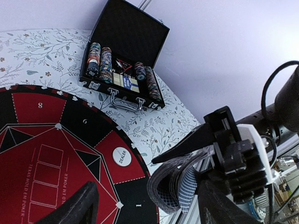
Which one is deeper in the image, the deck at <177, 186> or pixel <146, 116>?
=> Pixel <146, 116>.
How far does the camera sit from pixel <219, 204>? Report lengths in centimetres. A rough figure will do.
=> 6 cm.
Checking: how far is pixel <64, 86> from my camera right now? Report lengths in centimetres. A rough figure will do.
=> 37 cm.
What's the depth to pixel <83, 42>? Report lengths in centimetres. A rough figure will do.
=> 53 cm.
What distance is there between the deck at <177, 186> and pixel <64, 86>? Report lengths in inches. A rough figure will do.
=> 14 in.
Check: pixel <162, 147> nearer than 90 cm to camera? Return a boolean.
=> True
